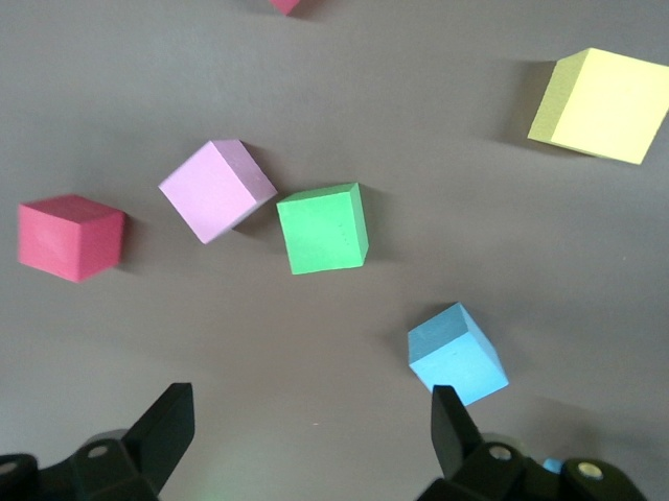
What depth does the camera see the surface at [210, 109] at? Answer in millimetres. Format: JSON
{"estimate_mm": 369}

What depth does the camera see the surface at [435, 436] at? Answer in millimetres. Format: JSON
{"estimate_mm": 147}

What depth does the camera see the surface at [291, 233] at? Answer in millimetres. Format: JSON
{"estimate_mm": 328}

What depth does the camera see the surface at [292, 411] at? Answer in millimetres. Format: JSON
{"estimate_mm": 458}

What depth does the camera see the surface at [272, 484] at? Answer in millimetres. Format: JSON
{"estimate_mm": 498}

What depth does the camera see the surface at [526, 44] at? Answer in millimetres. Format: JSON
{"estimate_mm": 314}

